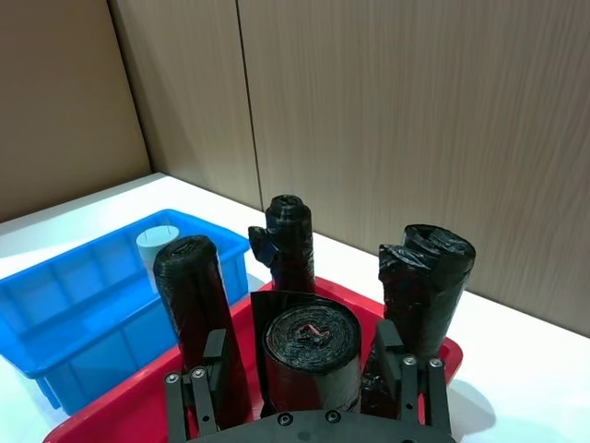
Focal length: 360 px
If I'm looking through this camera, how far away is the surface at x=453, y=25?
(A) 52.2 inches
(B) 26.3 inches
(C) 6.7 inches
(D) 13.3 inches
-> (D) 13.3 inches
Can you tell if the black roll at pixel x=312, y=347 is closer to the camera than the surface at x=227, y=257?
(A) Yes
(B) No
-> (A) Yes
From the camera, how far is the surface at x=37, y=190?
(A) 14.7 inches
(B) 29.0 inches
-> (B) 29.0 inches
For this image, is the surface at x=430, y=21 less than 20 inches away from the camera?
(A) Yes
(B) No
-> (A) Yes
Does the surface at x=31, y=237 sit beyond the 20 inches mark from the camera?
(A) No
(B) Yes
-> (B) Yes
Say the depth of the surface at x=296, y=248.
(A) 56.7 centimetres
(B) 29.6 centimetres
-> (B) 29.6 centimetres
